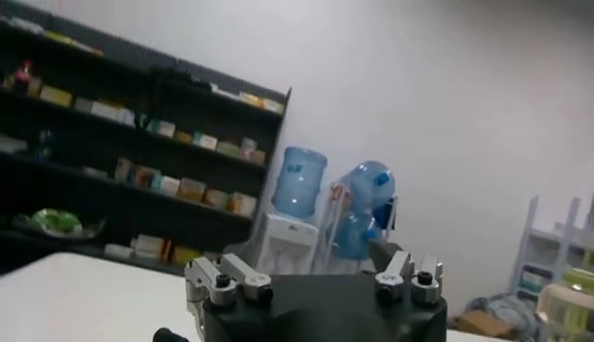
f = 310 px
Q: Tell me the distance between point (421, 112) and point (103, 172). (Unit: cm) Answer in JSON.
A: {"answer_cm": 215}
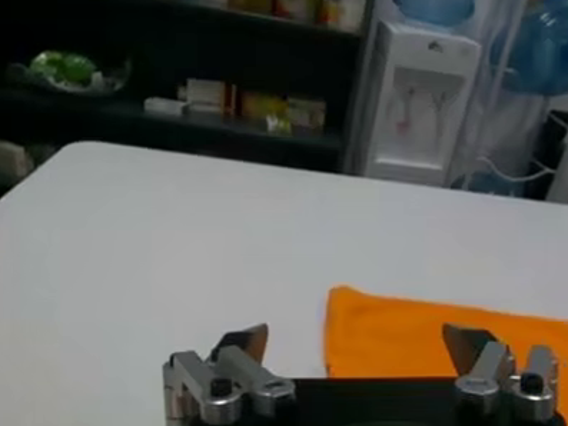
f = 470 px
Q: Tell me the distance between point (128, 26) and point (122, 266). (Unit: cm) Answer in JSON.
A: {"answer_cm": 165}
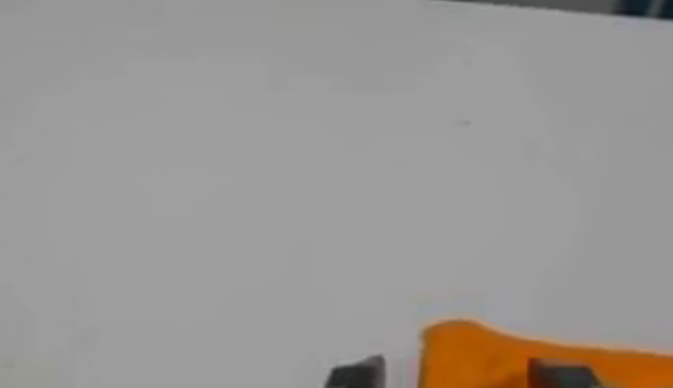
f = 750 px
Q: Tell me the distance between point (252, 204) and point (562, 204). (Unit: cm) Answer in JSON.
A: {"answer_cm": 12}
